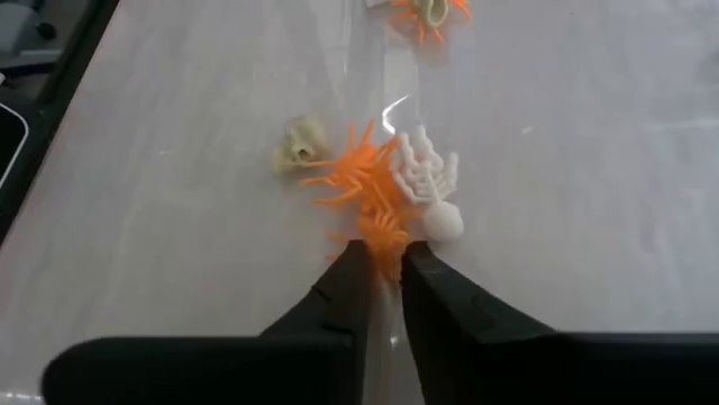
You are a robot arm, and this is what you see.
Camera-to-surface at x=606, y=86 range in mm?
=> Somewhere near 125 mm.
What is the depth value of the surface at x=670, y=154 in mm?
=> Its depth is about 110 mm.
Work out how far the surface at x=108, y=18 is from the camera's viewpoint. (in mm)
=> I'd say 193 mm.
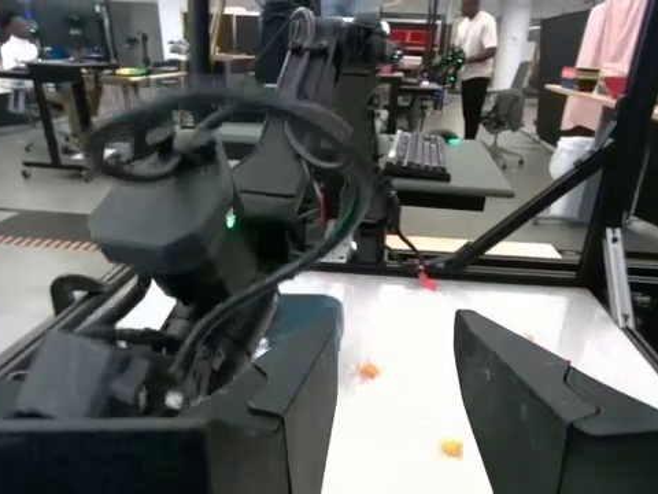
Camera-to-surface at x=632, y=387 range in mm?
=> Somewhere near 473 mm.
What is the depth value of the surface at x=654, y=179 in mm?
=> Its depth is about 2439 mm.
Work out how far the surface at x=73, y=114 is from the camera's viewpoint. (in mm)
=> I'd say 4167 mm.
